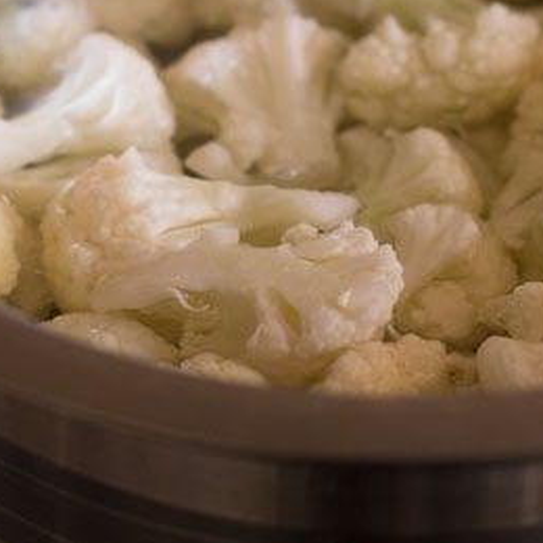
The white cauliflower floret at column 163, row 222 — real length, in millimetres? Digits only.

51

